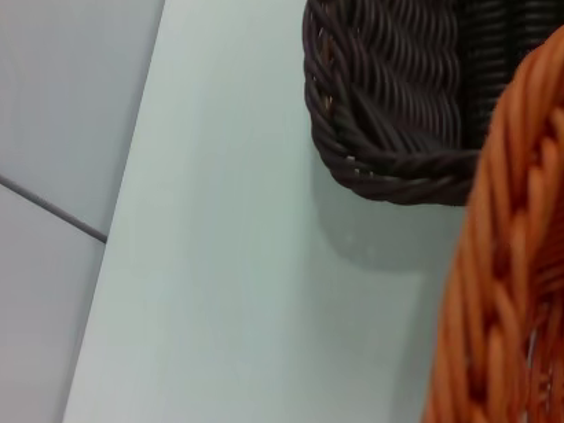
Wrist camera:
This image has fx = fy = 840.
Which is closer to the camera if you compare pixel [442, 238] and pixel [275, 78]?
pixel [442, 238]
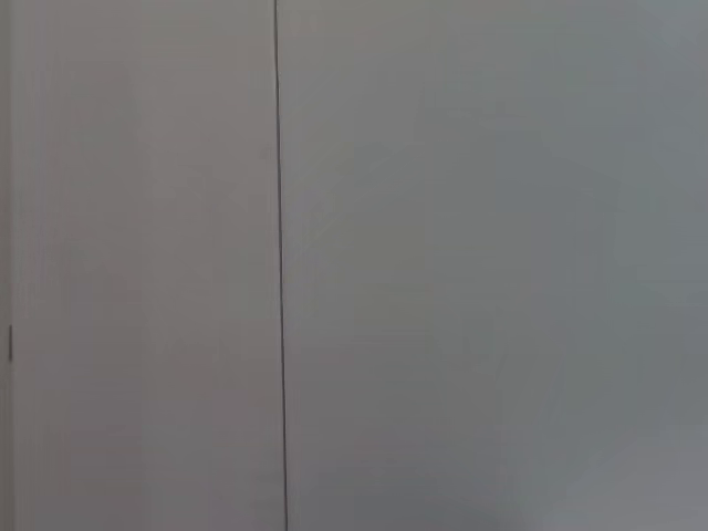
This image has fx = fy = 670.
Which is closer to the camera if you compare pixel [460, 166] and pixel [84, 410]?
pixel [460, 166]
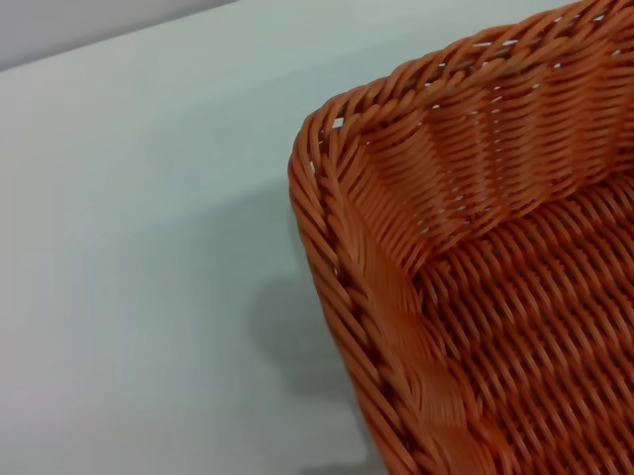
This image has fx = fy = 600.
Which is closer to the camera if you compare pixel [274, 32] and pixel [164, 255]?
pixel [164, 255]
